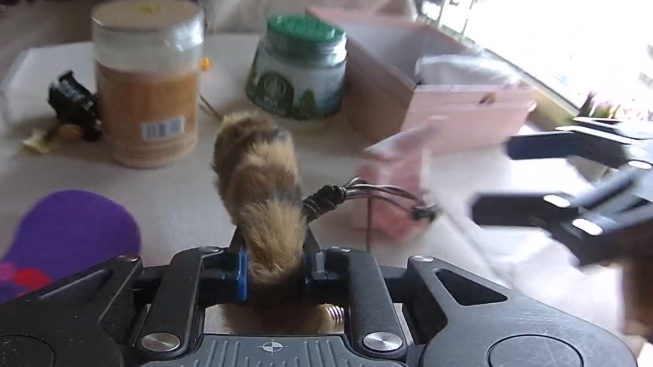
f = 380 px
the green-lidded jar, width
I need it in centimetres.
~7.4 centimetres
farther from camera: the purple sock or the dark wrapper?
the dark wrapper
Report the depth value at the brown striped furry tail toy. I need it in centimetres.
~12.4 centimetres
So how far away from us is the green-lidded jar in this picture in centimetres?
~28.1 centimetres
